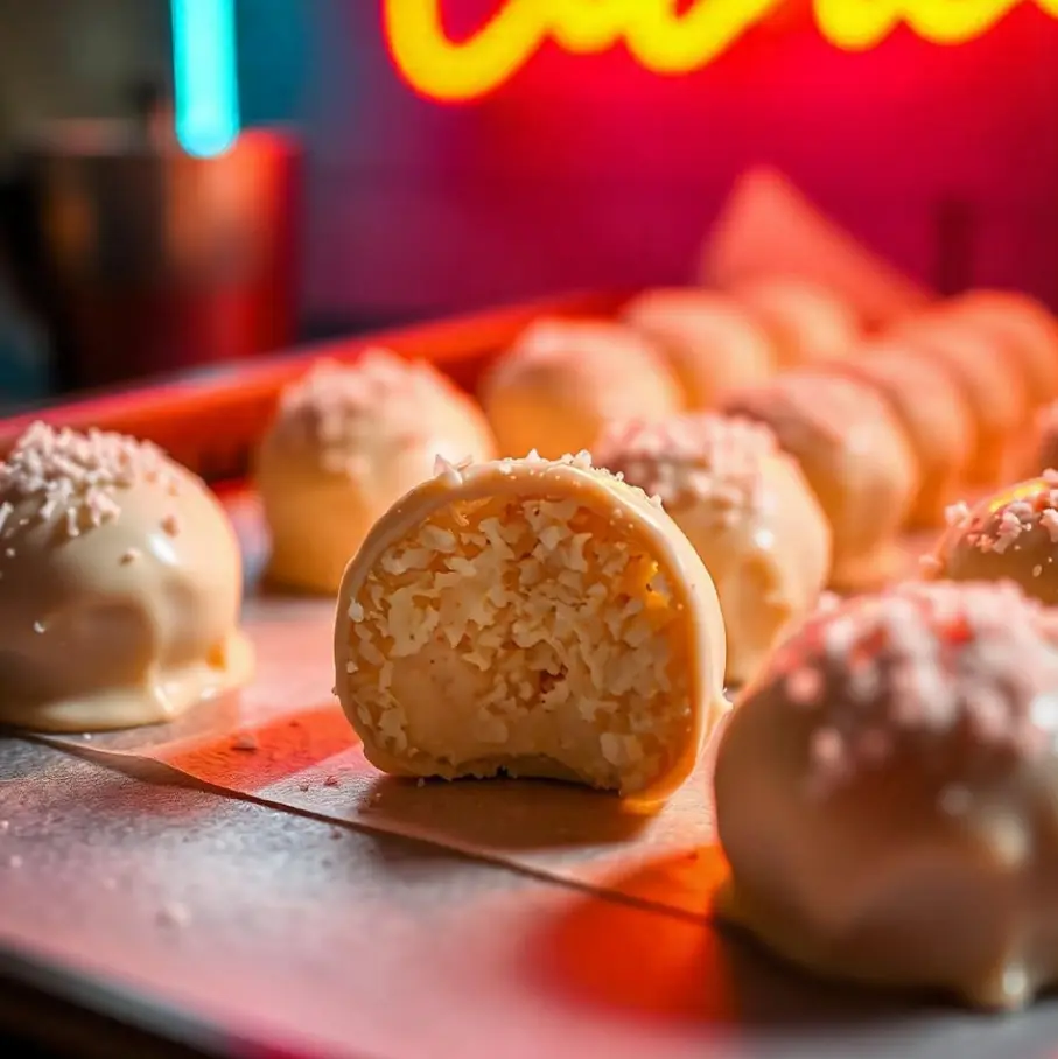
Input: Out of the white chocolate coated ball at [354, 457] and the coconut cream ball at [531, 631], which is closer in?
Options: the coconut cream ball | the white chocolate coated ball
Output: the coconut cream ball
Input: Does the spot at [717, 456] fall at a range of less than 400 mm from the camera?
Options: Yes | No
Output: Yes
Input: Give me the direct distance from the white chocolate coated ball at [354, 457] to the coconut cream ball at [531, 631].
Options: 70 mm | 141 mm
Output: 70 mm
Input: What's the z-distance of the spot at [764, 588] from the camera?
Options: 852 mm | 481 mm | 1510 mm | 271 mm
Output: 271 mm
